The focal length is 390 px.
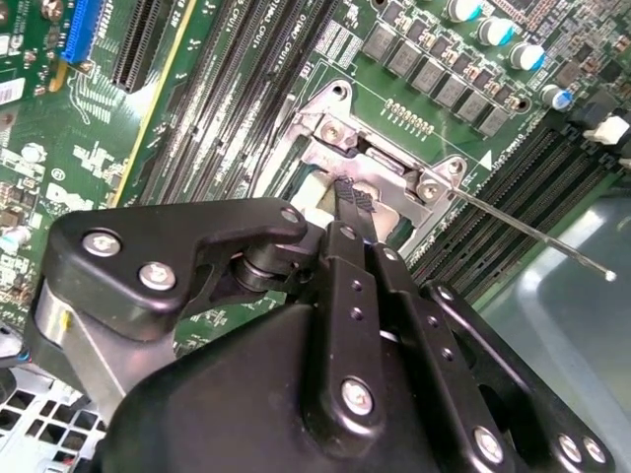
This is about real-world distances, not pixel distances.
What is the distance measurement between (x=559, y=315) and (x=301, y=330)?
135mm

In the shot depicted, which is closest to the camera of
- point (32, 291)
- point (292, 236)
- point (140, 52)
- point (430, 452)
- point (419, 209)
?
point (430, 452)

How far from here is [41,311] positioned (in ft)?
0.235

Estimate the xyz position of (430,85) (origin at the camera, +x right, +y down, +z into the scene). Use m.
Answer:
(0.040, -0.052, 0.135)

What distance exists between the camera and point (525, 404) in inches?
3.50

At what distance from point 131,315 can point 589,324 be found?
16.4 centimetres

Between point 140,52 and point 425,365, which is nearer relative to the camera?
point 425,365

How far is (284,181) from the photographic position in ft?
0.525

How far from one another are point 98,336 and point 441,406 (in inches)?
2.42

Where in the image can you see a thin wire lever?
(525,230)

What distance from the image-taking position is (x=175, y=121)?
146 millimetres

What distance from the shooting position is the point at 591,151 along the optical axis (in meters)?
0.140

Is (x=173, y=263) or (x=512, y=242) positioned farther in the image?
(x=512, y=242)

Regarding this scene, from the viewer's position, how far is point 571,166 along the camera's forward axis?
154mm

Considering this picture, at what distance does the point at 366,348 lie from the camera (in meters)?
0.074

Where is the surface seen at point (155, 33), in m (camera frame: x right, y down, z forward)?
(-0.052, -0.067, 0.128)

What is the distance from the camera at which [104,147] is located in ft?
0.509

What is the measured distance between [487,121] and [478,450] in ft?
0.380
